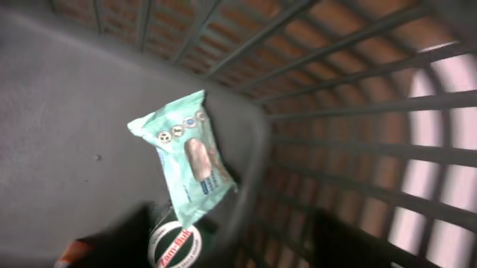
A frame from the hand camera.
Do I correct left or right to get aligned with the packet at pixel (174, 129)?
left
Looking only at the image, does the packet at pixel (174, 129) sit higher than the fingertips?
yes
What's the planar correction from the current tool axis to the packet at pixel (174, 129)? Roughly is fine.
left 7 centimeters, then down 4 centimeters
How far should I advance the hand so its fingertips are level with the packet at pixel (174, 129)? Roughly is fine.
17 centimeters
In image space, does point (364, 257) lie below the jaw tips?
yes
